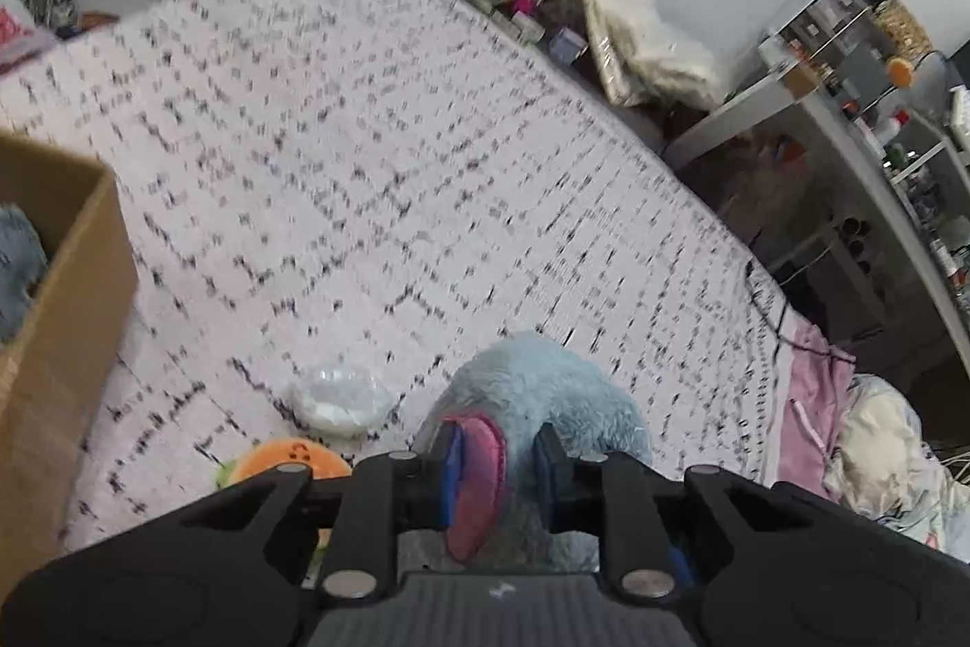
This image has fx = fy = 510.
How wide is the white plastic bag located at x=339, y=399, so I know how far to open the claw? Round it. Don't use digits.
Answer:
one inch
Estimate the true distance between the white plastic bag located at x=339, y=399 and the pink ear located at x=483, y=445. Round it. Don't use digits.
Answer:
four inches
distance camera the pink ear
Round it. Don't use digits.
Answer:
five inches
